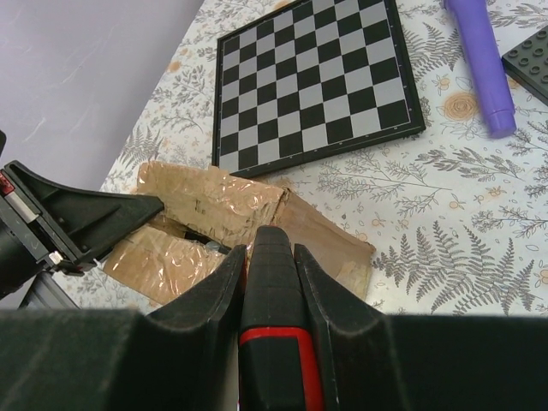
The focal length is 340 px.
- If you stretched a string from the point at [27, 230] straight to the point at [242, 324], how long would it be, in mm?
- The actual distance between the point at [27, 230] and the point at [242, 324] is close to 249 millimeters.
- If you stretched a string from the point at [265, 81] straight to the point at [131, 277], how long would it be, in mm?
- The actual distance between the point at [265, 81] and the point at [131, 277] is close to 390 millimeters.
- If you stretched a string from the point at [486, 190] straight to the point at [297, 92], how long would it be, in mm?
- The actual distance between the point at [486, 190] and the point at [297, 92] is close to 288 millimeters.
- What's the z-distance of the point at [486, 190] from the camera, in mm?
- The range from the camera to the point at [486, 190] is 365 millimeters.
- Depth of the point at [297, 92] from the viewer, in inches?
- In camera coordinates, the point at [297, 92] has a depth of 19.9 inches.
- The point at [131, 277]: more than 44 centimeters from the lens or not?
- nope
